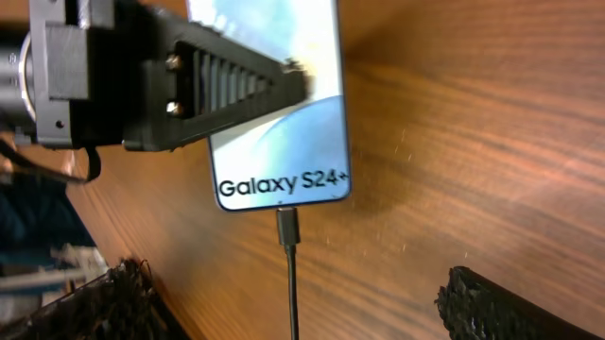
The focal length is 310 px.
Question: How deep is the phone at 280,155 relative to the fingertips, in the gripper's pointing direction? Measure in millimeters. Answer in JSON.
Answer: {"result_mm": 77}

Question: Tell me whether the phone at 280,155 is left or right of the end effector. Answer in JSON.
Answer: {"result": "left"}

